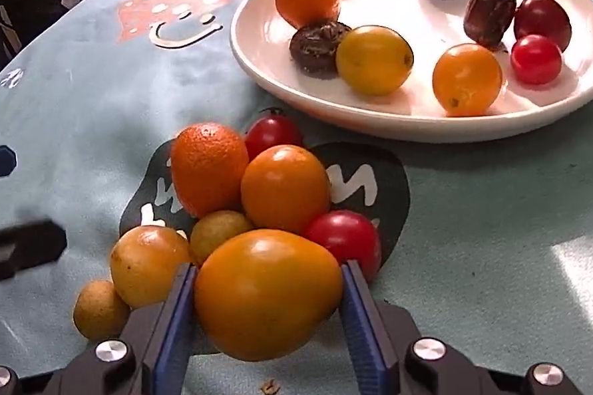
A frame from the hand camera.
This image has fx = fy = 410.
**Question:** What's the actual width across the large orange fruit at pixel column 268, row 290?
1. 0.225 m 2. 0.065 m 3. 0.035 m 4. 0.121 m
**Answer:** 3. 0.035 m

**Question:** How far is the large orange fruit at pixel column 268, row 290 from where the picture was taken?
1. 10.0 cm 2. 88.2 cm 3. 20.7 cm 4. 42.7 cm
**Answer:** 1. 10.0 cm

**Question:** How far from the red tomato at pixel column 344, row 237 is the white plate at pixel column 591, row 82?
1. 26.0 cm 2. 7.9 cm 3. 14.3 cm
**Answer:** 3. 14.3 cm

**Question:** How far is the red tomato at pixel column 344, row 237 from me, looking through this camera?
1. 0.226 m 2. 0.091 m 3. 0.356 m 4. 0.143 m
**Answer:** 4. 0.143 m

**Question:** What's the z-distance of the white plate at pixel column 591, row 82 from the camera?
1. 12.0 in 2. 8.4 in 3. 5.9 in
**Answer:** 3. 5.9 in

